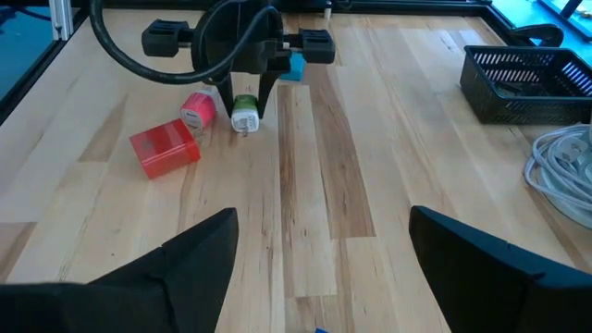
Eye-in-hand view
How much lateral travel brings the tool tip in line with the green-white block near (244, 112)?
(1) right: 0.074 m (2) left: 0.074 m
(2) left: 0.074 m
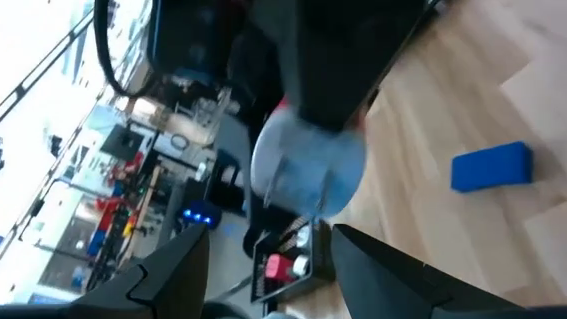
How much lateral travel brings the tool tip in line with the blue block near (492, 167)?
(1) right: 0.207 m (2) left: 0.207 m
(1) right: 0.207 m
